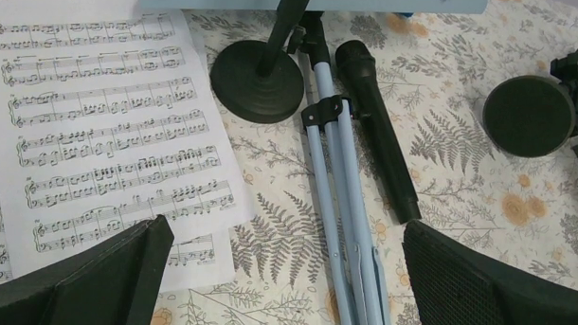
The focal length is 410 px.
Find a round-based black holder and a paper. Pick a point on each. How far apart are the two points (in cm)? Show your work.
Round-based black holder: pixel (528, 111), depth ≈ 52.5 cm
Paper: pixel (112, 153), depth ≈ 38.9 cm
Difference across the image ≈ 48.4 cm
Depth difference = 52.5 - 38.9 = 13.6 cm
Straight-line distance = √(difference across the image² + depth difference²) = √(48.4² + 13.6²) = 50.3 cm
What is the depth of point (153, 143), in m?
0.406
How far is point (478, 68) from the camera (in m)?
0.636
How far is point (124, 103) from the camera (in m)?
0.414
